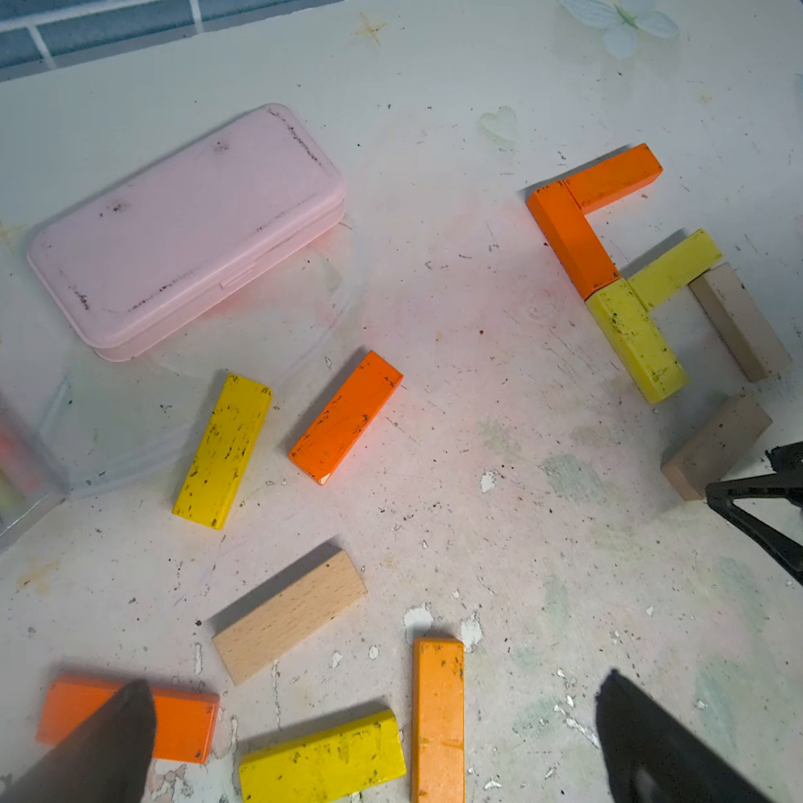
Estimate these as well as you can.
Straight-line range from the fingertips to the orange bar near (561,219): 13.9 inches.
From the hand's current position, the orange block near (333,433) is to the left.
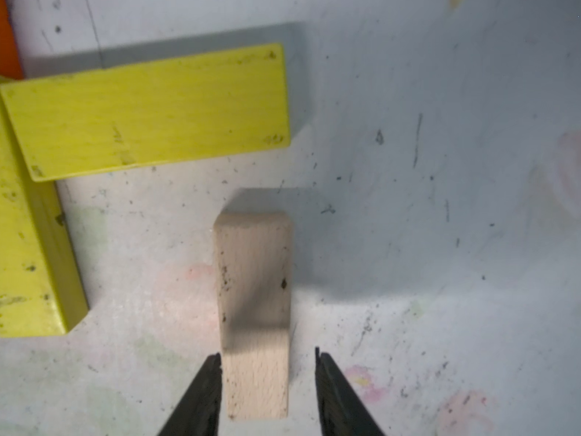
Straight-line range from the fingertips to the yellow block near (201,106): 3.6 inches.
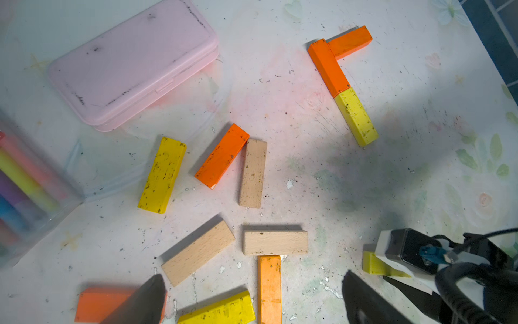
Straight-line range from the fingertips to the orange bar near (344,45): 14.1 inches.
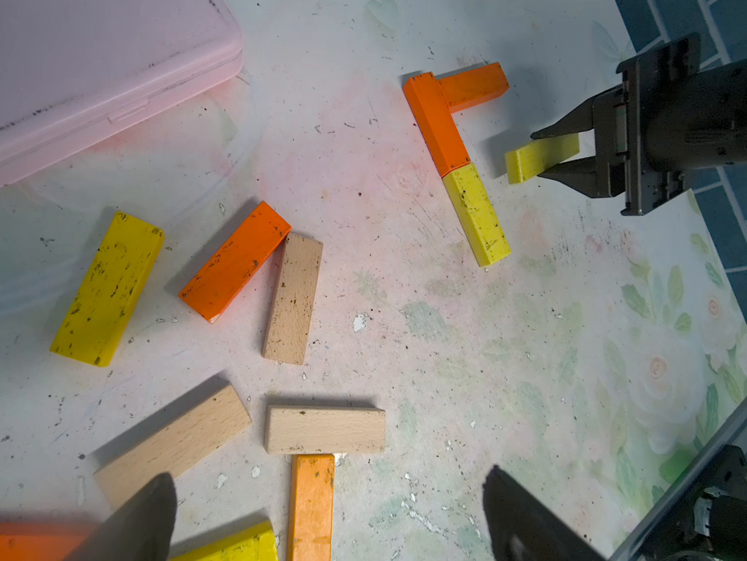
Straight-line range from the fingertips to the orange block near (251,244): 6.6 inches.
